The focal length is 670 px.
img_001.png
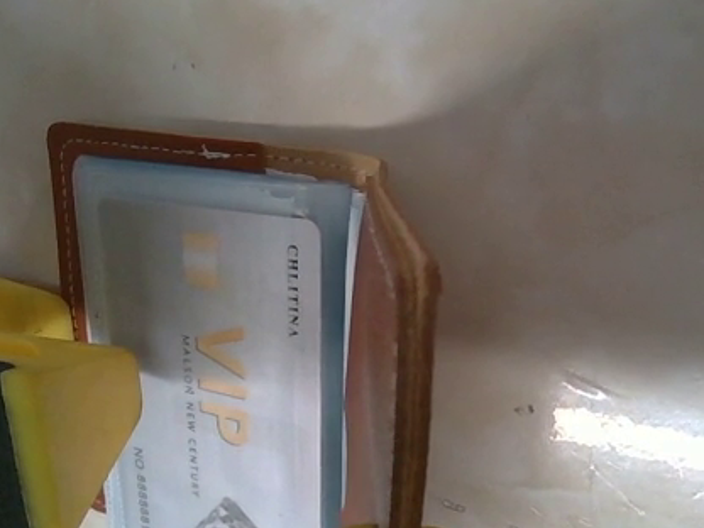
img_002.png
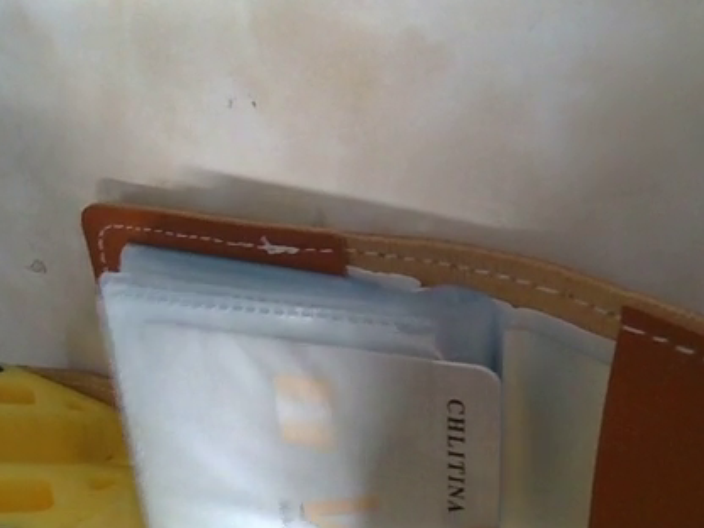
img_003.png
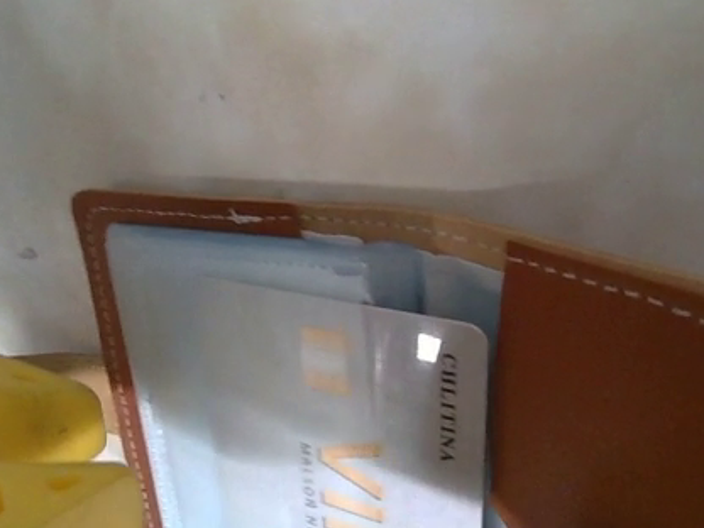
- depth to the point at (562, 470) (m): 0.087
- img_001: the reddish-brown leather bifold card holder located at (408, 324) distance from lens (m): 0.060
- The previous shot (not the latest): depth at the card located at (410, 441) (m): 0.086
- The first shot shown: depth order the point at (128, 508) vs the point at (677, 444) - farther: point at (128, 508)
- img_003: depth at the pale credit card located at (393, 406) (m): 0.103
